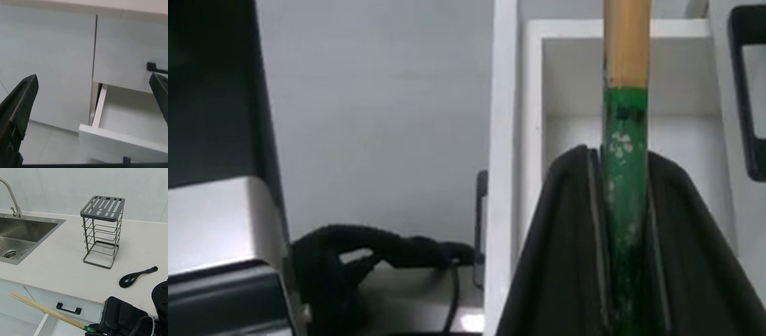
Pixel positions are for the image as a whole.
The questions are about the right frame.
Is it pixel (415, 81) or pixel (456, 257) that's closer to the camera?
Answer:
pixel (456, 257)
Between pixel (518, 176) and pixel (415, 81), what's the distance (cm)? No need to be exact.
Answer:
69 cm
Pixel (434, 133) and pixel (315, 293): which of them is farther from the lens?
Answer:
pixel (434, 133)
Pixel (315, 293) and pixel (332, 161): distance (cm)? No need to be exact.
Answer:
41 cm
